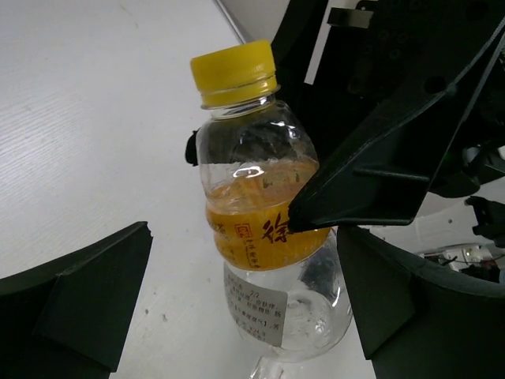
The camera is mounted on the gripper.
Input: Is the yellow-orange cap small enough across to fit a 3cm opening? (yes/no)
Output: Yes
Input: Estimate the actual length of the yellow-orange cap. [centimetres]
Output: It's about 3.0cm long.
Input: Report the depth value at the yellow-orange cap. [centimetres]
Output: Looks like 10.8cm.
